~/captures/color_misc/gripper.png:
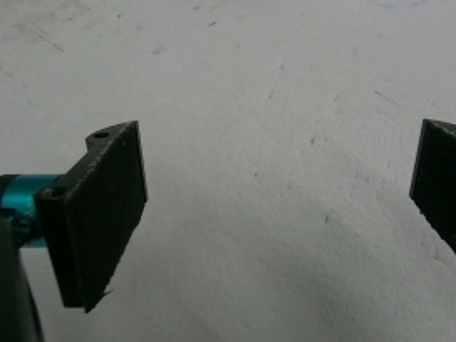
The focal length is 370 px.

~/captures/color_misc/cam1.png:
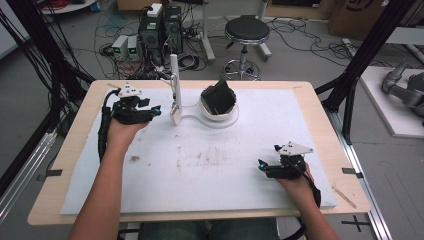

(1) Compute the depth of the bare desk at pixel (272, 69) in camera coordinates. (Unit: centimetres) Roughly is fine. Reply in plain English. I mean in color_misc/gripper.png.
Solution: I'd estimate 16 cm.
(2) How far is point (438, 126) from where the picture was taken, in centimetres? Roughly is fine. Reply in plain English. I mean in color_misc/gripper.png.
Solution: 9 cm, roughly.
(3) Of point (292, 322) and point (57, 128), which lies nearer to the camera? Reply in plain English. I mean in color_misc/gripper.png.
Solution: Point (292, 322) is closest.
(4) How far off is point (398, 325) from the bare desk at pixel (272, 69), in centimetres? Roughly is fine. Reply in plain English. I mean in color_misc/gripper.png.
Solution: About 11 cm, straight-line.
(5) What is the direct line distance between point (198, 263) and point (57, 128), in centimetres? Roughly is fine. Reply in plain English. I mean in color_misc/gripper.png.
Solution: Around 7 cm.
